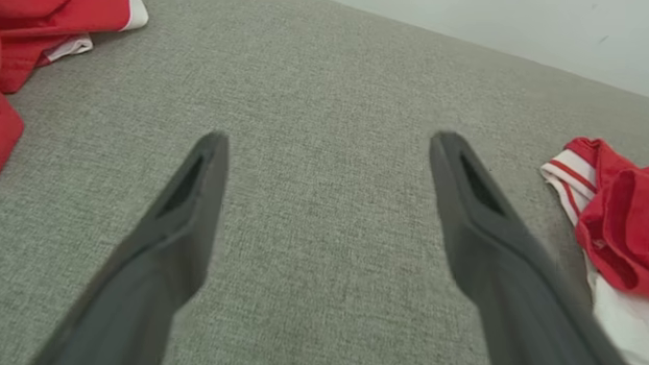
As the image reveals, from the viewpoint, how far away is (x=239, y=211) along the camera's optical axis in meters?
0.220

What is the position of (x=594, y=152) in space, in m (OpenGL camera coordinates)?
(0.144, 0.016, -0.276)

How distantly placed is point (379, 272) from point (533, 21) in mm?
500

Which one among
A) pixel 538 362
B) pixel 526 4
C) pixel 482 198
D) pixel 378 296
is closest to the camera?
pixel 538 362

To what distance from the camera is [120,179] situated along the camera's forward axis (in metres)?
0.217

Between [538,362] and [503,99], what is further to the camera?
[503,99]

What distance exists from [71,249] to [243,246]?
0.208ft

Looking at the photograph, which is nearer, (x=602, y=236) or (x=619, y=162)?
(x=602, y=236)

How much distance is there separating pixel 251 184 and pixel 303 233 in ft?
0.108

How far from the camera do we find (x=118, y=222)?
0.668 feet

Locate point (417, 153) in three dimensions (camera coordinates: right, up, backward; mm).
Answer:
(48, 15, -274)

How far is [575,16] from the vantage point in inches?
23.12

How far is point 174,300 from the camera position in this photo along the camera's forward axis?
0.084 meters

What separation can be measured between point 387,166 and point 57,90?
169 mm

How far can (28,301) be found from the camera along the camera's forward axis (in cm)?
17.7

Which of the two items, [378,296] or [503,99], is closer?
[378,296]

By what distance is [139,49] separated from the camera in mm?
288

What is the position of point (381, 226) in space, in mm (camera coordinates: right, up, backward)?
(24, -19, -231)

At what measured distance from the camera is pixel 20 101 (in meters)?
0.236

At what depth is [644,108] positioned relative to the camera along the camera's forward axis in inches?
16.64

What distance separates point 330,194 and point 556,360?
6.80 inches

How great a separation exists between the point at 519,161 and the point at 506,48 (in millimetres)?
378

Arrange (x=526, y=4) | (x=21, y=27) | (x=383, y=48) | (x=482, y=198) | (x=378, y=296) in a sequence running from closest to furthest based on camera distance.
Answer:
(x=482, y=198)
(x=378, y=296)
(x=21, y=27)
(x=383, y=48)
(x=526, y=4)
